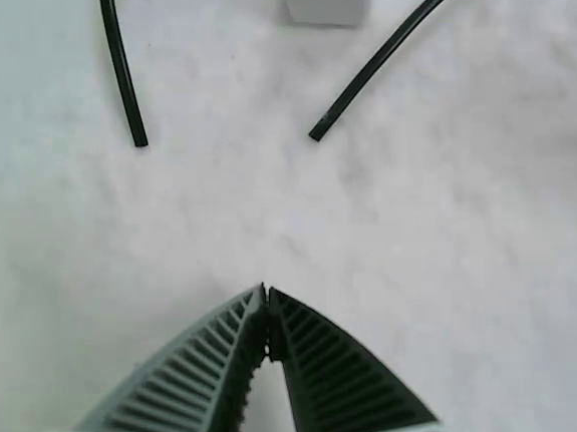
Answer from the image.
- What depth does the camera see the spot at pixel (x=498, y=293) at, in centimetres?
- From the lens, the spot at pixel (x=498, y=293) is about 13.4 centimetres away.
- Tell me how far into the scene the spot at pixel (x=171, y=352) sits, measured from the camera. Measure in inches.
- From where the picture was taken, the spot at pixel (x=171, y=352) is about 3.8 inches away.
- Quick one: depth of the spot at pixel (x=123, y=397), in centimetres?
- The spot at pixel (x=123, y=397) appears at a camera distance of 8.5 centimetres.
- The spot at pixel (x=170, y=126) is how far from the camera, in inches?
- The spot at pixel (x=170, y=126) appears at a camera distance of 6.6 inches.
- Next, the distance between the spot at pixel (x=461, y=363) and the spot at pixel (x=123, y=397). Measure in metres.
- The distance of the spot at pixel (x=461, y=363) from the spot at pixel (x=123, y=397) is about 0.094 metres.
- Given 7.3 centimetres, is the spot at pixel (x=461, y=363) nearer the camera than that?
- No.
